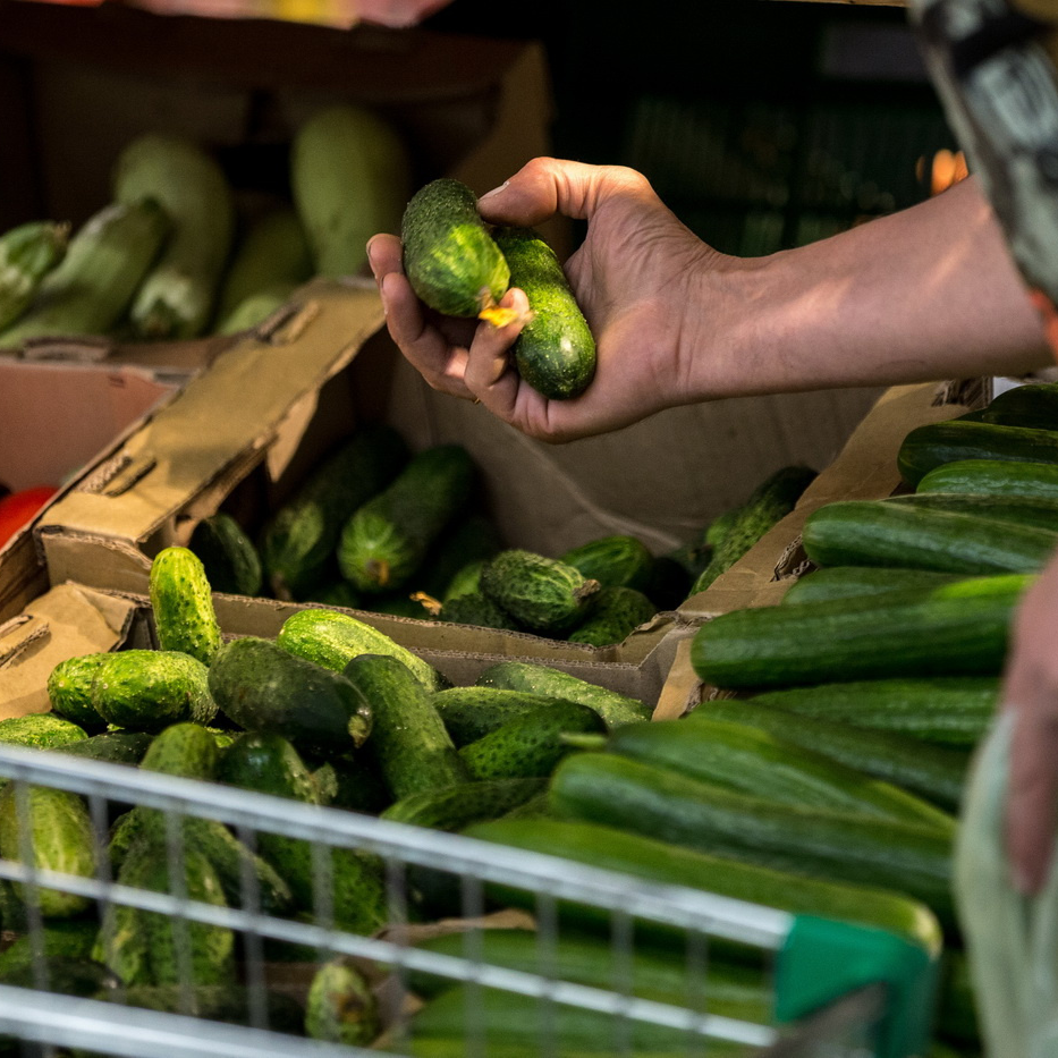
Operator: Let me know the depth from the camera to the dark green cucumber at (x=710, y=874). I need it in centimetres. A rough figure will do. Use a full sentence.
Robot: In this image, the depth of the dark green cucumber at (x=710, y=874) is roughly 111 cm.
